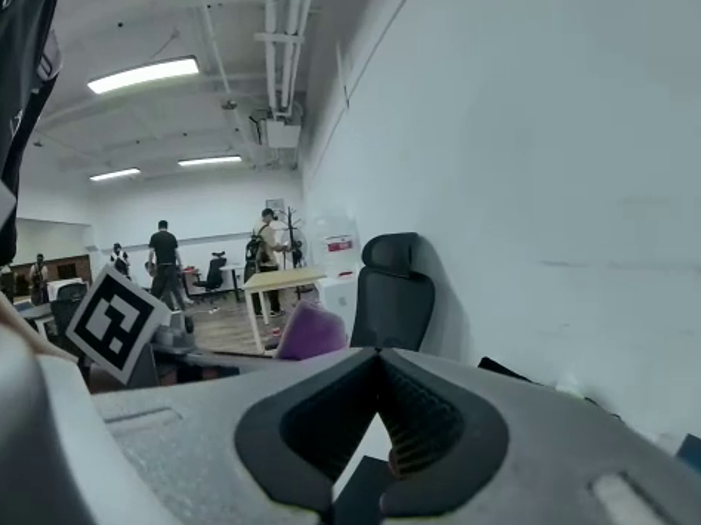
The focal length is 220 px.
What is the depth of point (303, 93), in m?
2.93
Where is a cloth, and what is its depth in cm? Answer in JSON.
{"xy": [308, 332], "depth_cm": 19.3}
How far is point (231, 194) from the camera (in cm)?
431.6
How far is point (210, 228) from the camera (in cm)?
413.2
